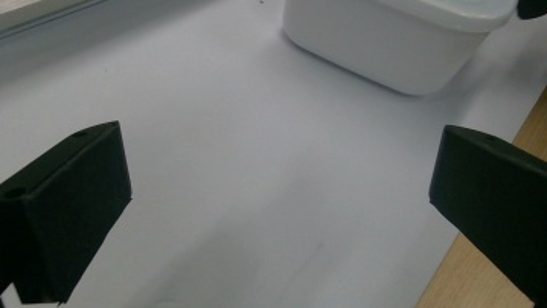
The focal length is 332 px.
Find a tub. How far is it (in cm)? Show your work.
Pixel: (400, 23)
Edge pixels: (284, 28), (494, 28)
Size in pixels = 494 − 284 = 210 px
Actual size ≈ 11.7 cm
Depth = focal length × actual size / size in pixels = 332 × 11.7 / 210 = 18.5 cm
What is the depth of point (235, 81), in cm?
20.2
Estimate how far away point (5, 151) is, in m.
0.157
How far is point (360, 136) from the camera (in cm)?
18.9
